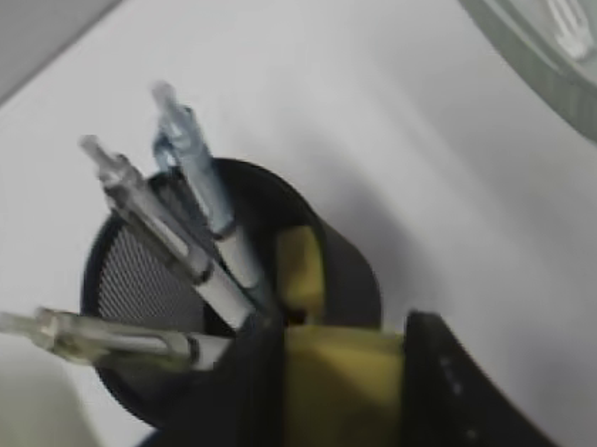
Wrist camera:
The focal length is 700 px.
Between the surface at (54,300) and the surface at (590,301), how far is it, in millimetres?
Approximately 244 millimetres.
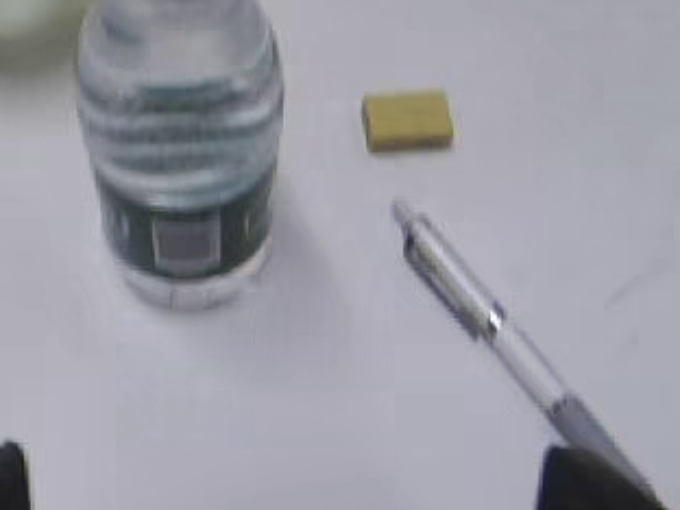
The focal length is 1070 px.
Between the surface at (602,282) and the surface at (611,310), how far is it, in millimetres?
Approximately 11 millimetres.
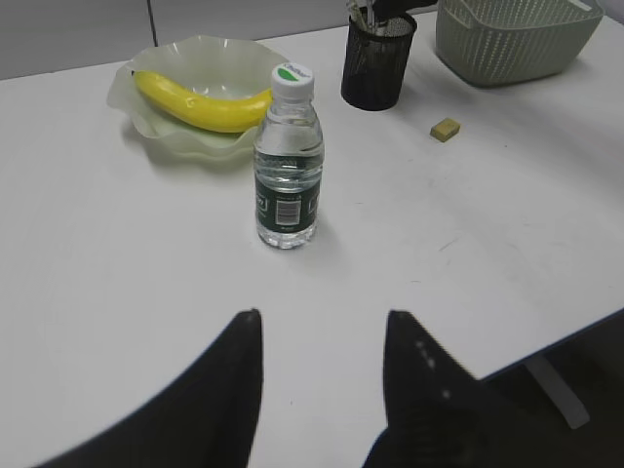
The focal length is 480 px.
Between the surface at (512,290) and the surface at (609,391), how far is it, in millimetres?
Approximately 916 millimetres.
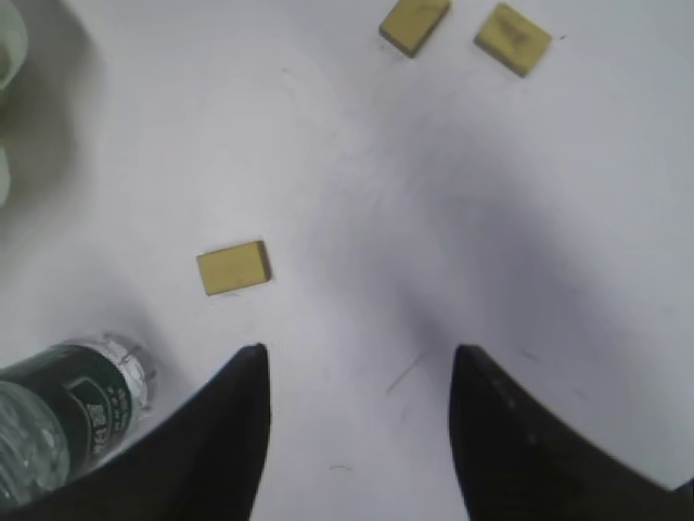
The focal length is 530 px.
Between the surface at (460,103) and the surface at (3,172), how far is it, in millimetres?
Approximately 224 millimetres.
